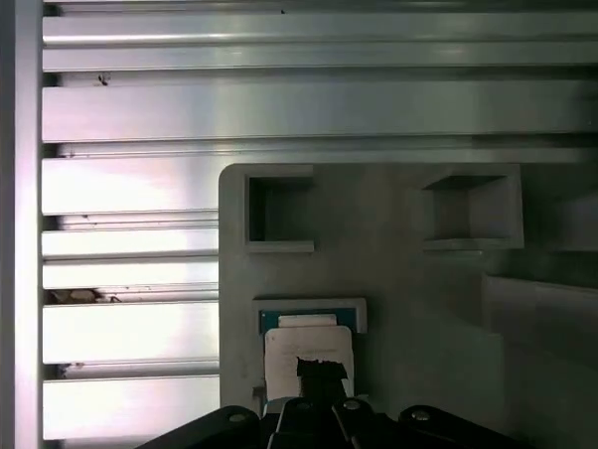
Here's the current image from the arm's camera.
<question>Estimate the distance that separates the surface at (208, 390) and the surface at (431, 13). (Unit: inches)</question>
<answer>9.7</answer>
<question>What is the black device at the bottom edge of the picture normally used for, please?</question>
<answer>Gripping and holding objects</answer>
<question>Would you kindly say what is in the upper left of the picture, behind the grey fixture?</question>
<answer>A shiny, grooved metal surface</answer>
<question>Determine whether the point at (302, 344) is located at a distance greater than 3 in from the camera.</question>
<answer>Yep.</answer>
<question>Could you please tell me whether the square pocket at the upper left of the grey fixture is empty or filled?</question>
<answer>It appears to be empty.</answer>
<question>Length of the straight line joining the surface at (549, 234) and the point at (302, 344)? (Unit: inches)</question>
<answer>5.7</answer>
